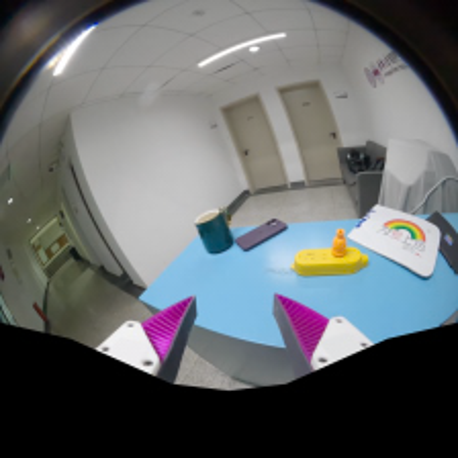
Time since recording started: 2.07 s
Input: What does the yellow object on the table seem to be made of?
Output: Plastic
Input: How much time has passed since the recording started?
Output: 2.07 s have passed since the recording started.
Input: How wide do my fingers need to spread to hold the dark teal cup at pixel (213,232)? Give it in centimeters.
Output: 9.3 cm.
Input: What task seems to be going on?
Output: Gripper handling objects on a table
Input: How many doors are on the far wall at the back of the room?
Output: There are two doors on the far wall.
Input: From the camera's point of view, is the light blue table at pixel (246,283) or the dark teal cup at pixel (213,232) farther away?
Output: The dark teal cup.
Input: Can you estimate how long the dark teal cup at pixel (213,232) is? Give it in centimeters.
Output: 13.4 cm.
